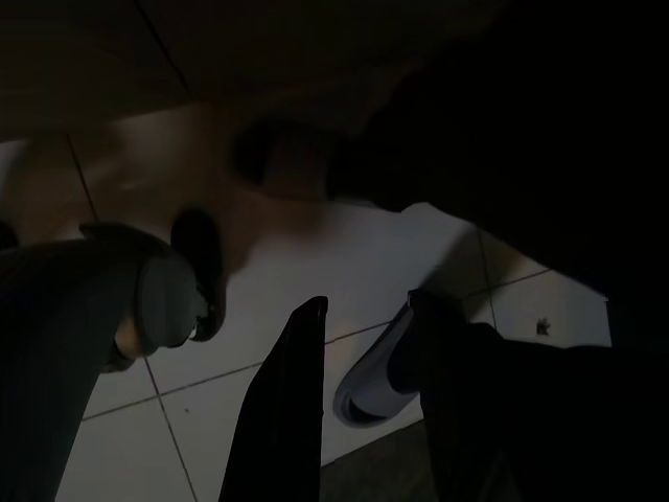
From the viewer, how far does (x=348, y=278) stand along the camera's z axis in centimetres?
63.5

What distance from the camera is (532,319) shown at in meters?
0.716

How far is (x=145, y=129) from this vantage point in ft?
1.805

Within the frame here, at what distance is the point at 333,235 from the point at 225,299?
18.1cm

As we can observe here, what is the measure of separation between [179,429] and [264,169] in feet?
1.301

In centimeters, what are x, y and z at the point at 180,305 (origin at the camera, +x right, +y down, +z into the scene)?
(-13.1, 5.3, 35.6)

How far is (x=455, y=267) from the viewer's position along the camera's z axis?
2.213 feet

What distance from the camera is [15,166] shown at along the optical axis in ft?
1.743

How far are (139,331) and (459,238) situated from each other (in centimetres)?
51.8

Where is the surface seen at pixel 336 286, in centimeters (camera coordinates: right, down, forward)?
(0.1, 6.4, 63.2)

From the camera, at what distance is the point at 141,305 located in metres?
0.270

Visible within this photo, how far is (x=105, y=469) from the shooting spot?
1.969 feet

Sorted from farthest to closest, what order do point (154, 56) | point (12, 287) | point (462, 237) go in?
point (462, 237) → point (154, 56) → point (12, 287)

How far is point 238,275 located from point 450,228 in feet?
1.085

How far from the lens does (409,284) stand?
0.659 m

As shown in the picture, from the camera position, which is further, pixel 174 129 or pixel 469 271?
pixel 469 271

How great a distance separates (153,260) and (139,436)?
1.428ft

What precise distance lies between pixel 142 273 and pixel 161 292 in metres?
0.037

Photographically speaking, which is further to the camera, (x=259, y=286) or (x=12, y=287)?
(x=259, y=286)

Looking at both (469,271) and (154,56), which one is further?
(469,271)

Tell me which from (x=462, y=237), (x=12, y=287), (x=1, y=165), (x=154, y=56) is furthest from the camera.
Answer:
(x=462, y=237)

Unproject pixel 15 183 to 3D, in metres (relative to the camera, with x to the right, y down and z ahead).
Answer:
(-0.405, -0.075, 0.534)

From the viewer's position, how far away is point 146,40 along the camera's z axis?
0.346 metres
